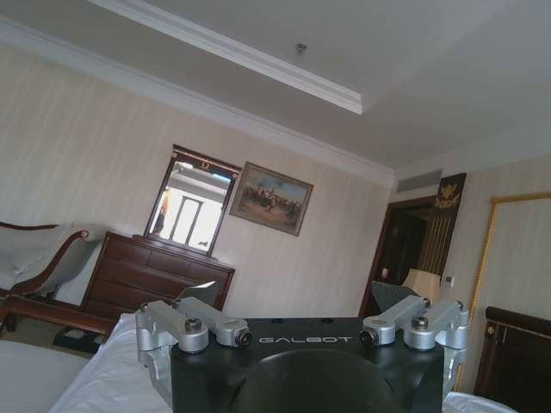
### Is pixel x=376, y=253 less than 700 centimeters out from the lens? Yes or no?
yes

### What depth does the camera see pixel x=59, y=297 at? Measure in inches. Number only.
121.2

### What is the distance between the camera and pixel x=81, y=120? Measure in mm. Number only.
3283

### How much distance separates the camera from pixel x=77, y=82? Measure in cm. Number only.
329.4

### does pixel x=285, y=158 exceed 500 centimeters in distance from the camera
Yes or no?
no

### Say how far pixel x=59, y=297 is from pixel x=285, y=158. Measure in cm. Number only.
257.1

